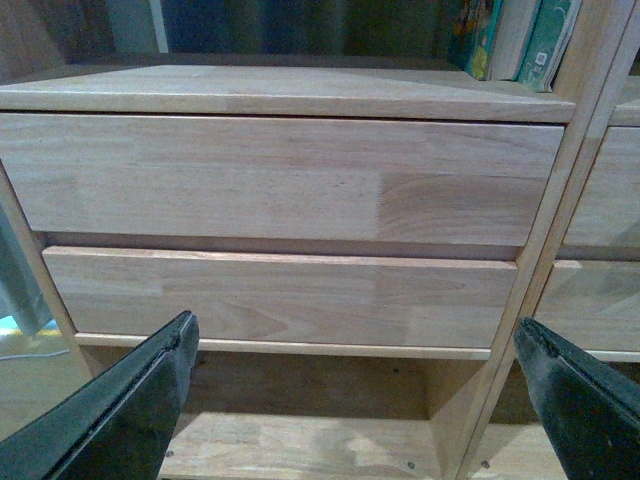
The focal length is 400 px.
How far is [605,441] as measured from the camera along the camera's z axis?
7.4cm

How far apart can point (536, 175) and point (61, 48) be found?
0.583 m

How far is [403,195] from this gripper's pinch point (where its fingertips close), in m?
0.323

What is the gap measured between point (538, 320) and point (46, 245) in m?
0.616

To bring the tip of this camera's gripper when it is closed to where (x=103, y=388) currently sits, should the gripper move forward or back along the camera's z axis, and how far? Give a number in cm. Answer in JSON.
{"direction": "back", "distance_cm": 3.1}

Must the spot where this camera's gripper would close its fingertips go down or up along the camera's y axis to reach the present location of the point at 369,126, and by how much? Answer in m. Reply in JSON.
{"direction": "up", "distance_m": 0.132}

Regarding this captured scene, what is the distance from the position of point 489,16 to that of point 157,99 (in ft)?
1.179

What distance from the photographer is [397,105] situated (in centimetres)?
36.2

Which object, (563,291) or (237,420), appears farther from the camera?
(237,420)

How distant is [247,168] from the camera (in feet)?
1.312

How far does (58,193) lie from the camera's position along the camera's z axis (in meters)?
0.431

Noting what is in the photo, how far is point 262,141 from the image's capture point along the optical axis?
1.259 ft

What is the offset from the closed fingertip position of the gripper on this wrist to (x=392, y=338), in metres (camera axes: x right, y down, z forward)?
(0.086, 0.100, 0.416)

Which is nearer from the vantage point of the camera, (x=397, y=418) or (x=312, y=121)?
(x=312, y=121)

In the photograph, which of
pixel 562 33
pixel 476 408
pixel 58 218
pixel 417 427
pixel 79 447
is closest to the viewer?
pixel 79 447

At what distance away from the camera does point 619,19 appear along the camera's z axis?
31.9 cm

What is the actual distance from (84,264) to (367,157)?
1.184ft

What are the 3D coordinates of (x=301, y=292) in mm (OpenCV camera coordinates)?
(-22, 57, 483)

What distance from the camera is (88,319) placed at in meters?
0.533

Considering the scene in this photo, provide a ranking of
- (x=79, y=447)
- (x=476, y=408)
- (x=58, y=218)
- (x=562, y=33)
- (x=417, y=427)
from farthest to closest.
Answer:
(x=417, y=427), (x=476, y=408), (x=58, y=218), (x=562, y=33), (x=79, y=447)

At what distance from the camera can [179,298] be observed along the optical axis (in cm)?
50.1

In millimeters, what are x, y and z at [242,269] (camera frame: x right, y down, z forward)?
(-90, 28, 468)

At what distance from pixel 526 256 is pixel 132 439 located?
455 millimetres

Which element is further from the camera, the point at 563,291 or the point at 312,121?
the point at 563,291

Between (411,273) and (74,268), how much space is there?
407 millimetres

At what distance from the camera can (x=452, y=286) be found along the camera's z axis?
0.467 metres

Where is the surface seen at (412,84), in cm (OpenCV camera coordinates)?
(9.9, -17.2, 42.6)
